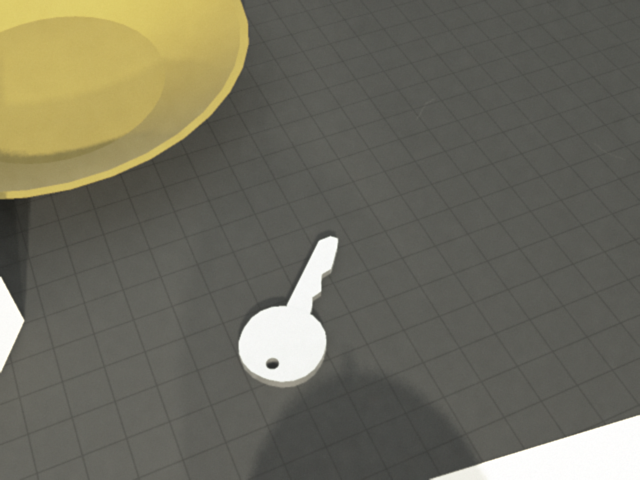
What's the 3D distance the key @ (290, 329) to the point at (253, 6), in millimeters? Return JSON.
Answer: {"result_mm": 167}
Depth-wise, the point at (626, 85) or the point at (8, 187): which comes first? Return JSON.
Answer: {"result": "point at (8, 187)"}
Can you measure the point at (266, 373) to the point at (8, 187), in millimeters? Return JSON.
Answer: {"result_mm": 102}
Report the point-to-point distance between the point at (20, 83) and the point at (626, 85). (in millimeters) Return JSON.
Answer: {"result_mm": 234}
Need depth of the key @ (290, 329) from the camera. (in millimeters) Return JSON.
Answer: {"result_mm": 235}
